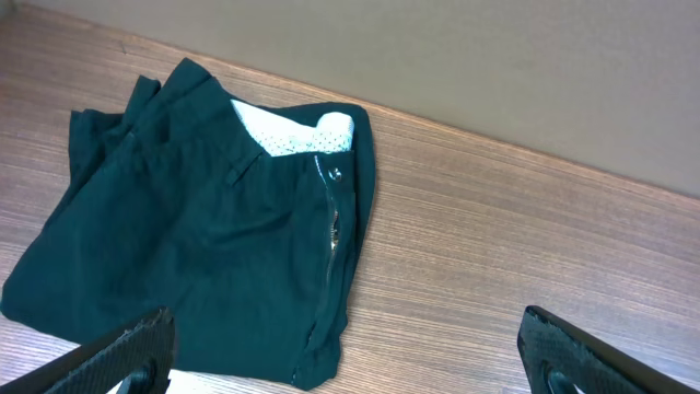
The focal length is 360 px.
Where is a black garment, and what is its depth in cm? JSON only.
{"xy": [195, 228], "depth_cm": 31.8}
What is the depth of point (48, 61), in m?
0.406
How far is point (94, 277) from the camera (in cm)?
26.3
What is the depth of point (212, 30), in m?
0.404
